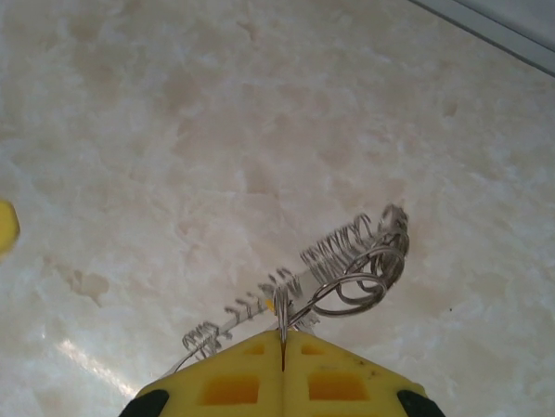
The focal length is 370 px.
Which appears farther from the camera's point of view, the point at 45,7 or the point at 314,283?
the point at 45,7

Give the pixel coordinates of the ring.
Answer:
[356,265]

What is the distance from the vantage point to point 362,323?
1.141 feet

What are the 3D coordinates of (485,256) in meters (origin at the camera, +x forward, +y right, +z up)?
(0.349, 0.202, -0.047)

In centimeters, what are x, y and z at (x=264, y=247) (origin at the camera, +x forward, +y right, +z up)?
(36.1, -1.2, -3.8)

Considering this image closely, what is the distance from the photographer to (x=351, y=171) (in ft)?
1.20

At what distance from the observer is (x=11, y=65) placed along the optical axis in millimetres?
398

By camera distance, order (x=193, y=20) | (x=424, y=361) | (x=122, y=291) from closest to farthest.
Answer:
(x=424, y=361), (x=122, y=291), (x=193, y=20)

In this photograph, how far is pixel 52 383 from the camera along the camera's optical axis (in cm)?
35.5

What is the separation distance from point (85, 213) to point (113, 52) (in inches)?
6.89

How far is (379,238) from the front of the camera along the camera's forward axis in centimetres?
35.7

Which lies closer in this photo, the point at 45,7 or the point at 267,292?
the point at 267,292

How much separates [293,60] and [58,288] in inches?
13.17

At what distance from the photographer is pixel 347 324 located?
1.143 feet

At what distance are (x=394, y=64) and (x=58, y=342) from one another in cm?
44.1

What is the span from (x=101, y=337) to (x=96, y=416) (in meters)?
0.07

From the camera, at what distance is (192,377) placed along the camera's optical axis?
0.07m

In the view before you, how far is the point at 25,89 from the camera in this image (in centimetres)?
39.4
